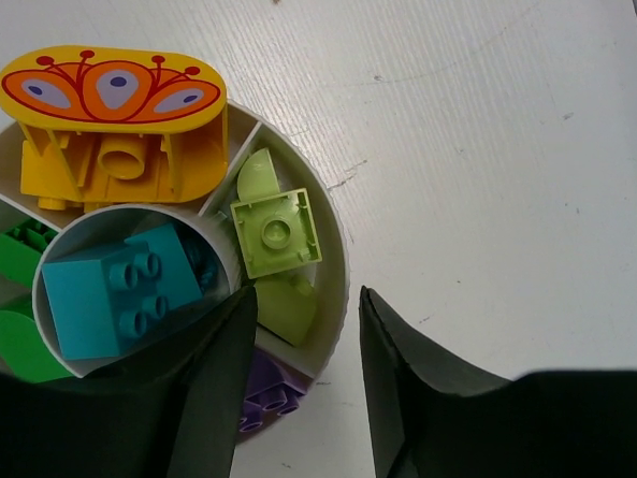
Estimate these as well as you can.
Measured from the camera, the cyan brick at pixel (110,287) is 12.8 centimetres away.
Of the two, point (221,5) and the purple brick at pixel (266,391), the farther is point (221,5).
Relative to the camera, point (550,281) sits at a depth of 28.7 centimetres.
Straight-line distance, point (328,176) to the purple brick at pixel (266,391): 14.3 centimetres.
Measured from the camera, point (440,285) is 27.5 centimetres away.
The range from the camera to point (434,474) is 6.0 centimetres.
Measured from the camera, point (328,176) is 25.7 centimetres away.
From the viewpoint of this photo, point (11,309) is 16.0 centimetres away.
